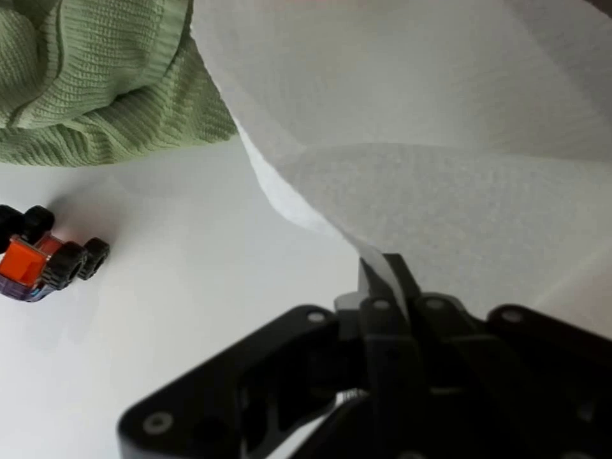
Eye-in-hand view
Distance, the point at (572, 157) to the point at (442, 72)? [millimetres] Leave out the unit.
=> 93
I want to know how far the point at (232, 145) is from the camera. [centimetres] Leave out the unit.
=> 29.6
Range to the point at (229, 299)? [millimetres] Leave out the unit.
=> 322
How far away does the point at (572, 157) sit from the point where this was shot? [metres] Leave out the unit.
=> 0.279
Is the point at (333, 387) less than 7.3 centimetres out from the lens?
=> no
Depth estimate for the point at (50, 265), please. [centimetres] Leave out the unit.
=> 25.6
